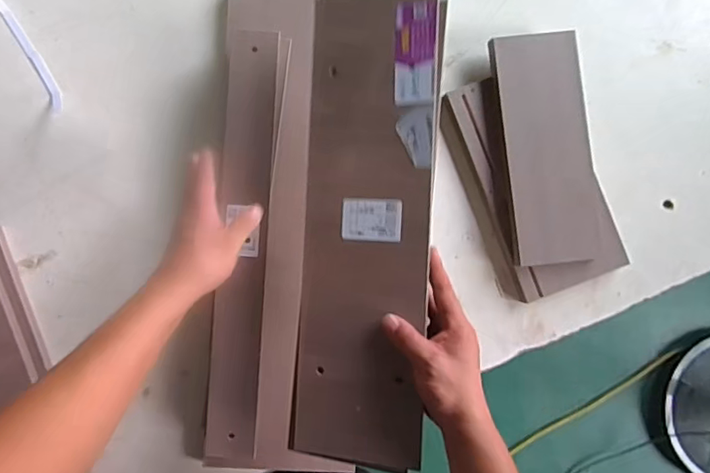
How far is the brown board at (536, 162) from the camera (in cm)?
68.5
